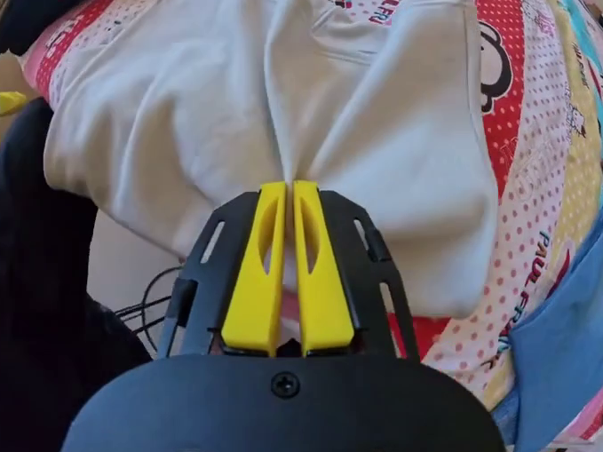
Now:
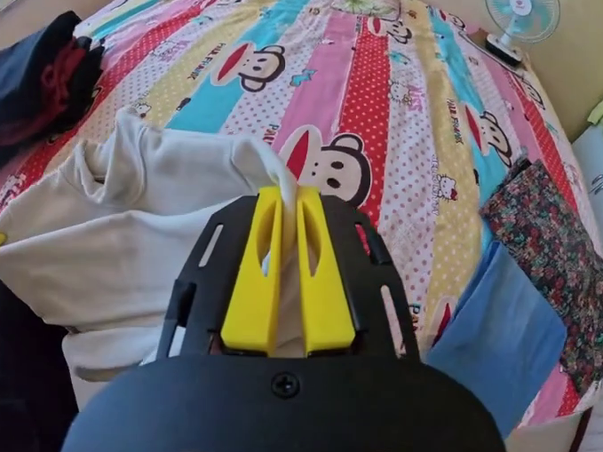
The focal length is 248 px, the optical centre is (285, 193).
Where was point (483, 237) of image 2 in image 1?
[601, 192]
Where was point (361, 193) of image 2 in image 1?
[502, 82]
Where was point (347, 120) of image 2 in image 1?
[482, 11]
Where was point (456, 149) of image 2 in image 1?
[583, 90]
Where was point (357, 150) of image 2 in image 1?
[496, 41]
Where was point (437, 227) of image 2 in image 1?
[569, 157]
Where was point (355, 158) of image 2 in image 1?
[495, 47]
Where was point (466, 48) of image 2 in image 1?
[584, 12]
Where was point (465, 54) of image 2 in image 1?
[584, 17]
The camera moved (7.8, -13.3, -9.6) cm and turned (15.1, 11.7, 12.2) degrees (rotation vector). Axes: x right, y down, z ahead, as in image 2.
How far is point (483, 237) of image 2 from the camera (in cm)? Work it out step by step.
In image 1: (601, 192)
Lens distortion: too large to triangulate
Depth: about 40.8 cm
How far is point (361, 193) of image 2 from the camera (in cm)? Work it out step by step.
In image 1: (502, 82)
Lens distortion: too large to triangulate
Depth: about 44.6 cm
